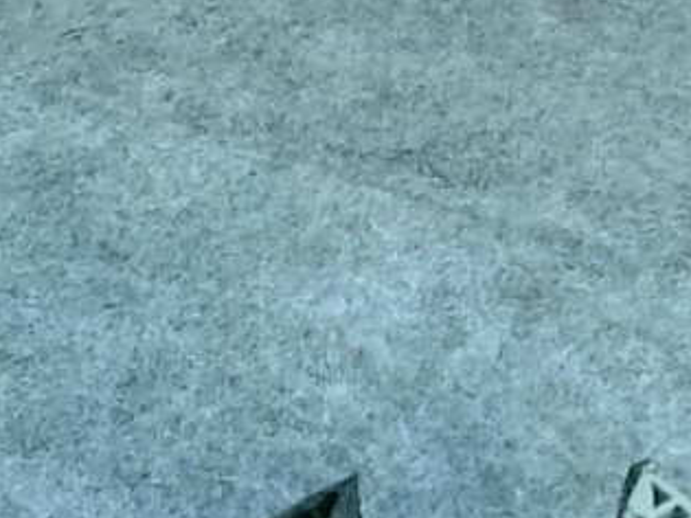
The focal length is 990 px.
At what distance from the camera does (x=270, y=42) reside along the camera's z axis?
0.233 metres

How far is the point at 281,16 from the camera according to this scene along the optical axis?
0.777ft

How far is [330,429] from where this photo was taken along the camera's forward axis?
17.7 cm

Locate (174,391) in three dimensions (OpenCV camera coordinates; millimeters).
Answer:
(-32, 25, 188)

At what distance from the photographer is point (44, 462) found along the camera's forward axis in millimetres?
185

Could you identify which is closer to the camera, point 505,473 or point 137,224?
point 505,473

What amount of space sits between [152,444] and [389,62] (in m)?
0.098

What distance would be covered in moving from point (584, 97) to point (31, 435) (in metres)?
0.129

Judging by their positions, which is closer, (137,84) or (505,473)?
(505,473)

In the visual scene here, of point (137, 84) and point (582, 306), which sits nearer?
point (582, 306)

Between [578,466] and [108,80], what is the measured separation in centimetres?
14.0

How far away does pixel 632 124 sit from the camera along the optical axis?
0.657 ft

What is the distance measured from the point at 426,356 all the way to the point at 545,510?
3.6 centimetres

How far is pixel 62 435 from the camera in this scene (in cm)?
18.8

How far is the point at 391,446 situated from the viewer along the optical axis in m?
0.173

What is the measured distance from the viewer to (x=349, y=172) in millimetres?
208

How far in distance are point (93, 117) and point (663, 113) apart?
0.408 ft

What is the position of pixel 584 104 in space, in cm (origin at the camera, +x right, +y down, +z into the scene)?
(4.9, -3.2, 20.5)

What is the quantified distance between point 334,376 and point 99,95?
0.094 metres

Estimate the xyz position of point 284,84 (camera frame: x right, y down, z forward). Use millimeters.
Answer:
(-13, -38, 225)

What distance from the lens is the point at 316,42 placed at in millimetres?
230
